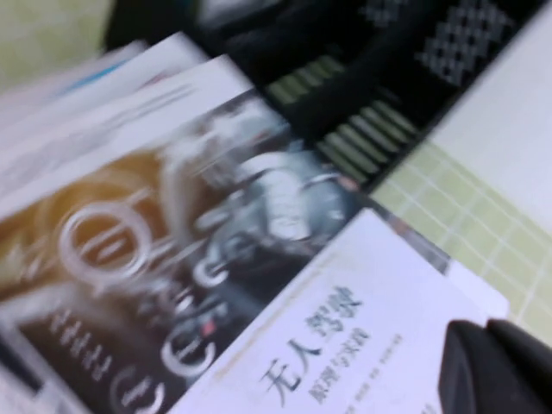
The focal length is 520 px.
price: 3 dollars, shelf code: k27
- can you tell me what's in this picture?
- a blurry view of a book with a dark photo and chinese writing on its cover, lying with other printed items on a pale gridded surface next to a black object with holes in it.
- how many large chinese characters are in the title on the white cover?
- four
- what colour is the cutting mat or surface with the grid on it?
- pale yellow-green
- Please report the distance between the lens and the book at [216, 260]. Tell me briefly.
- 9.7 inches or so.
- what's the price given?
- the price is 3 dollars.
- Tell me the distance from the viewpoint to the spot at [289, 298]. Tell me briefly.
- Somewhere near 9.8 inches.
